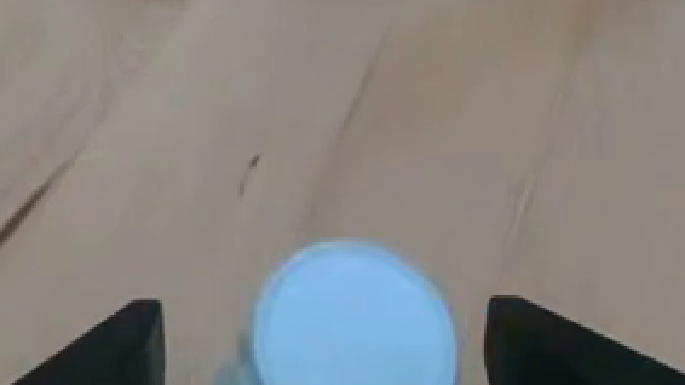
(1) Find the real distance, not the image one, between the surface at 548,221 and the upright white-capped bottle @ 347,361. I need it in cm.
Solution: 10.3
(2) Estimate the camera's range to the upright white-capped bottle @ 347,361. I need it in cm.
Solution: 9.8
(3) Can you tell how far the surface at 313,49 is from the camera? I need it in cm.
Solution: 19.7
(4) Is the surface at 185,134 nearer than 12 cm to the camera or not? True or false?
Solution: False
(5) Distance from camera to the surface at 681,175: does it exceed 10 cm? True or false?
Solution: True
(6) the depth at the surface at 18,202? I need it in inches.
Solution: 6.3
